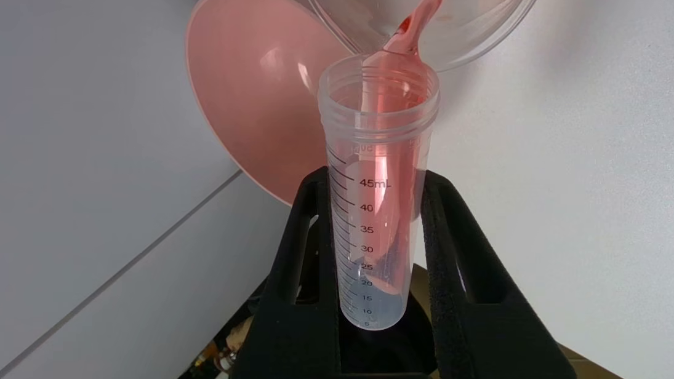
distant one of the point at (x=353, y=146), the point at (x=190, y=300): The point at (x=190, y=300)
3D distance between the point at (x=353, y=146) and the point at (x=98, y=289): 34.9 centimetres
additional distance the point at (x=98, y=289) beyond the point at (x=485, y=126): 10.5 centimetres
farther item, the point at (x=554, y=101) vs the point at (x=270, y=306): The point at (x=554, y=101)
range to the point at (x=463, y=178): 28.6 centimetres
